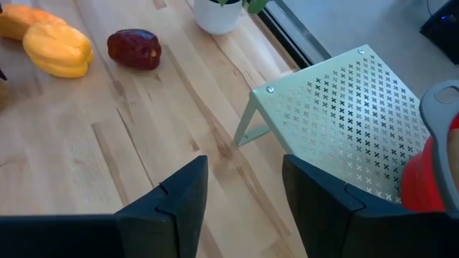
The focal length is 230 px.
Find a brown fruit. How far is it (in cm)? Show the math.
Pixel: (133, 44)
Opposite edges: (107, 49), (161, 49)
Apparent size = 161 - 107 = 54 px
Actual size ≈ 8.5 cm
Distance = focal length × actual size / apparent size = 230 × 8.5 / 54 = 36.2 cm
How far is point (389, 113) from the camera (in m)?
0.296
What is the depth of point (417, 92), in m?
1.834
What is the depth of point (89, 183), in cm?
31.9
